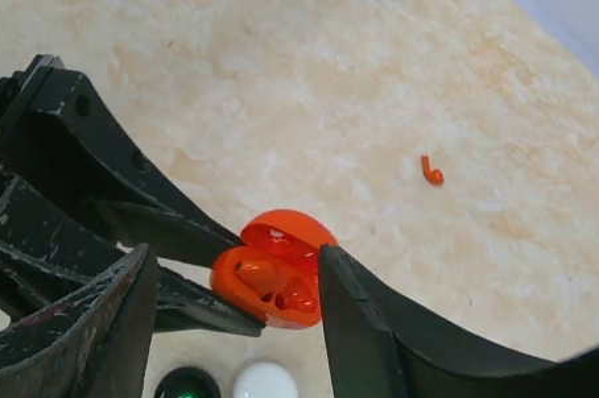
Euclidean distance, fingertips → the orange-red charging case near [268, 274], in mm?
Around 55 millimetres.
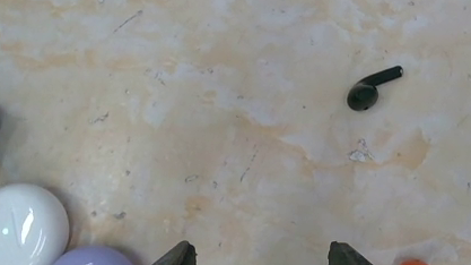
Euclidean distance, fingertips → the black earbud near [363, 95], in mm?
Around 102 millimetres.
